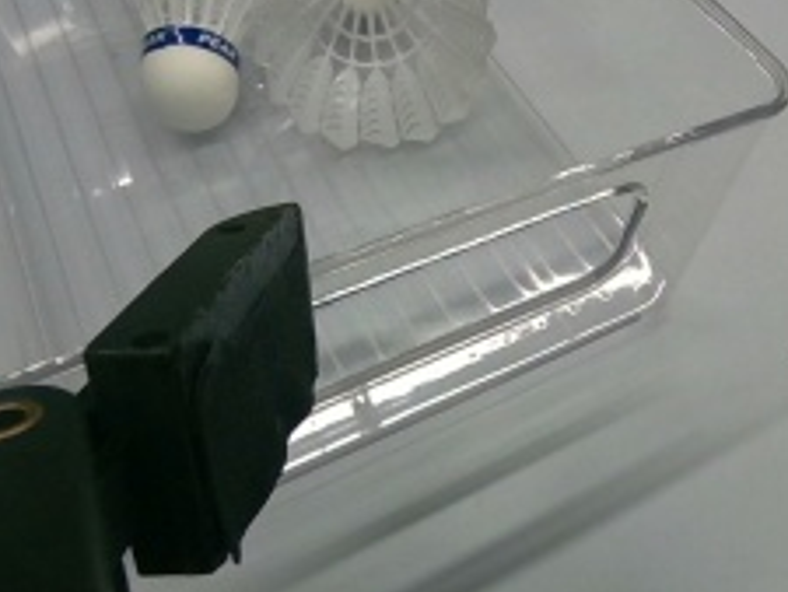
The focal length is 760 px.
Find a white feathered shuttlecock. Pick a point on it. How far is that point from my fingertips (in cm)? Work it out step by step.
Where the fingertips would meet: pixel (545, 251), depth ≈ 10.8 cm
White feathered shuttlecock: pixel (372, 26), depth ≈ 24.5 cm
Ahead = object depth − fingertip depth = 24.5 − 10.8 = 13.7 cm
Right of the fingertips ≈ -5.0 cm
Down from the fingertips ≈ -7.9 cm
Straight-line distance = √(ahead² + right² + down²) = √(13.7² + (-5.0)² + (-7.9)²) = 16.6 cm
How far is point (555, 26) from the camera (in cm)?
27.7
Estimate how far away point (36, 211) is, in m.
0.203
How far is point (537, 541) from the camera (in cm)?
17.0
